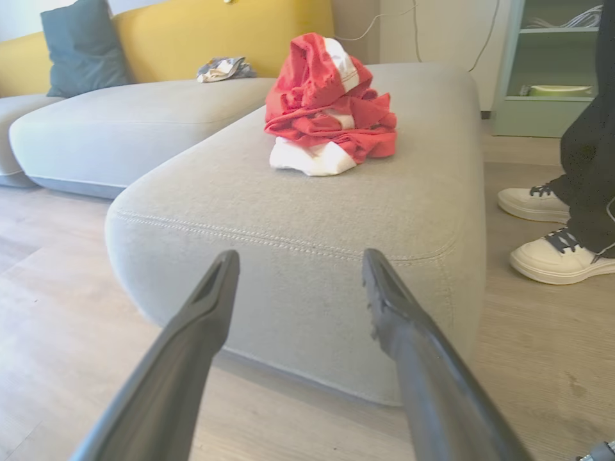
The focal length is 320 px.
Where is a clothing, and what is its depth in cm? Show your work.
Location: (328, 108)
Edge pixels: (330, 38), (330, 175)
Apparent size = 175 - 38 = 137 px
True size ~ 18.2 cm
Distance = focal length * true size / apparent size = 320 * 18.2 / 137 = 42.5 cm
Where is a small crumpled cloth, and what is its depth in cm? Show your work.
Location: (221, 68)
Edge pixels: (196, 72), (251, 65)
Apparent size = sqrt((251 - 196)**2 + (72 - 65)**2) = 55 px
True size ~ 19.7 cm
Distance = focal length * true size / apparent size = 320 * 19.7 / 55 = 114.6 cm
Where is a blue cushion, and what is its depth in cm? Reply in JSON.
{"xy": [84, 48], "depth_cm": 136.2}
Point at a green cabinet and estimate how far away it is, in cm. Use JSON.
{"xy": [542, 64], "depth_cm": 136.5}
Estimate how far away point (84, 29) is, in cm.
134.6
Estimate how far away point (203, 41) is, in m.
1.273
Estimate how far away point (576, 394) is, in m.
0.500
